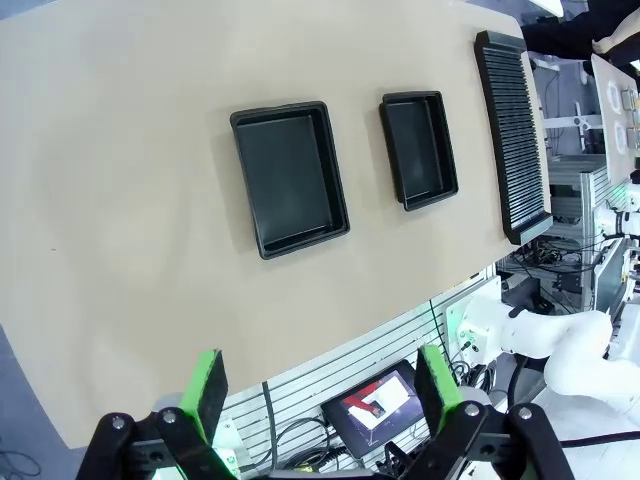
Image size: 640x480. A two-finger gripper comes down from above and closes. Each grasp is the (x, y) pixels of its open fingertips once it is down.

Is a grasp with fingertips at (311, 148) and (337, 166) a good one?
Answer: No

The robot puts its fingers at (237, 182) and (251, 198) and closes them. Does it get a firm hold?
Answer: No

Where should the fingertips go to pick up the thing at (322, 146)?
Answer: [[310, 159], [338, 155]]

